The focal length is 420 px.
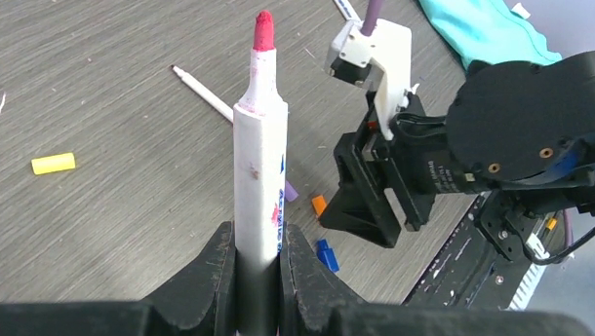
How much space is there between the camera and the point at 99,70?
0.363 m

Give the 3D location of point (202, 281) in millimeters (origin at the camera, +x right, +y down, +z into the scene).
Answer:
(-20, 24, 88)

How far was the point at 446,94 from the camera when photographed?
57.4cm

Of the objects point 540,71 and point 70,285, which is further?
point 70,285

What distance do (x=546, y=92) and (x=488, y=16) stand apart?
47.6 cm

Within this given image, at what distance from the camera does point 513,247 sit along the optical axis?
0.533 meters

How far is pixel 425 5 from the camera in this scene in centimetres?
59.6

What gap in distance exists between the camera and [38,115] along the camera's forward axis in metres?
0.327

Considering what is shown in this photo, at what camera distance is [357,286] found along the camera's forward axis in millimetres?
419

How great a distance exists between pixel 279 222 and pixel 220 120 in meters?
0.312

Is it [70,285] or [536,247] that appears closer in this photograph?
[70,285]

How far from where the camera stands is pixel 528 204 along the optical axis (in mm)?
548

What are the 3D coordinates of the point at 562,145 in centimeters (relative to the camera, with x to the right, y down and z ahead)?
(11.3, -0.9, 19.0)

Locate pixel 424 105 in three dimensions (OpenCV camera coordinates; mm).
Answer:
(158, -78, 547)

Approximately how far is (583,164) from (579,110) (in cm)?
6.6

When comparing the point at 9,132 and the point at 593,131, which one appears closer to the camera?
the point at 593,131

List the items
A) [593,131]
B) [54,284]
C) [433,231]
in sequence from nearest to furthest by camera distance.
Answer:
[593,131]
[54,284]
[433,231]

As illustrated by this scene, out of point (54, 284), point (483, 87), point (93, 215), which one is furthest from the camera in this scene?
point (93, 215)

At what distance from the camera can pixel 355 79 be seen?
0.285 meters

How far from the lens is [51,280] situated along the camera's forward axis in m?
0.296

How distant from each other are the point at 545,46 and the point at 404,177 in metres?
0.515

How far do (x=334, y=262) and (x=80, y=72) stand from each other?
287 mm

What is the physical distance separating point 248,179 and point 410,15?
1.830 ft
